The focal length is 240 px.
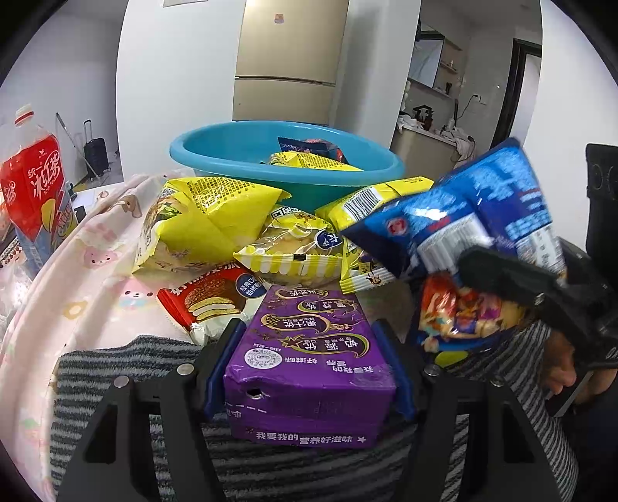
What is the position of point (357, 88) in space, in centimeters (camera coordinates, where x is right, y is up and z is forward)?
(32.2, 115.1, 124.7)

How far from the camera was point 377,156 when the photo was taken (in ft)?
1.178

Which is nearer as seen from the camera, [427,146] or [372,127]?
[372,127]

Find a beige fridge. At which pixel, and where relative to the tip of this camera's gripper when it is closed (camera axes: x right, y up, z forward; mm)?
(290, 58), offset (-96, 1044, 726)

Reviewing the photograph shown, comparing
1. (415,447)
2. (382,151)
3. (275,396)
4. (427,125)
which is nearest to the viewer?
(415,447)

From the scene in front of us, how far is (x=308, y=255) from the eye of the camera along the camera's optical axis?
0.617 ft

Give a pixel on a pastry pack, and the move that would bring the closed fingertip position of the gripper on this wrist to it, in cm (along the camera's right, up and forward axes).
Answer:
[294, 251], offset (-1.2, 4.2, 5.7)

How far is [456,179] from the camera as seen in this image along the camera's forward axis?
3.97 inches

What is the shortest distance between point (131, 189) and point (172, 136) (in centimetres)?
150.4

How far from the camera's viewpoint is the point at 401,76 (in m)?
1.068

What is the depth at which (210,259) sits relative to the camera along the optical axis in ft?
0.559

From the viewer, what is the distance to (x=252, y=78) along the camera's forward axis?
0.893m

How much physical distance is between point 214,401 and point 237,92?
4.193ft

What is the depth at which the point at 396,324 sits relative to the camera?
183 millimetres

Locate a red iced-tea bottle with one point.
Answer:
[35, 189]

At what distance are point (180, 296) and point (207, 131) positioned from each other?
1.066 feet

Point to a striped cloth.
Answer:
[116,367]

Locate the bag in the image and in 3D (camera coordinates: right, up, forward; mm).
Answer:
(464, 216), at (69, 20, 88)

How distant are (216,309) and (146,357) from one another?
0.063 m

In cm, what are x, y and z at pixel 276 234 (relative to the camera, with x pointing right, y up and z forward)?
(-2.7, 2.1, 19.1)

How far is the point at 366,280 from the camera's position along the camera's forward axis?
16.3 cm

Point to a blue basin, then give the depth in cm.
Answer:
[286,155], 25.5 cm

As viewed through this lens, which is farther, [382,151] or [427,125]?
[427,125]
